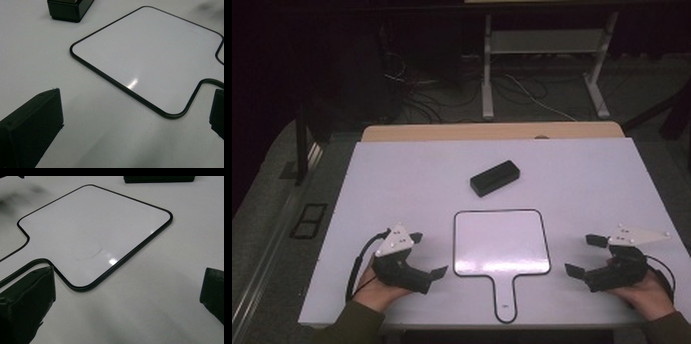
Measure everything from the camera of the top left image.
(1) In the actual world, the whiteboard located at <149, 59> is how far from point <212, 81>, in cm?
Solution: 8.0
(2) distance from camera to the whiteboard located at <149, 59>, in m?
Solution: 0.195
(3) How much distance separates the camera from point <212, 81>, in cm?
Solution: 17.4
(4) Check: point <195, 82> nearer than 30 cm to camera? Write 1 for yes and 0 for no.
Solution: 1
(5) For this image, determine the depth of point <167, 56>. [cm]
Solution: 20.0
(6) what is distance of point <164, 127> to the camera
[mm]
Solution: 139
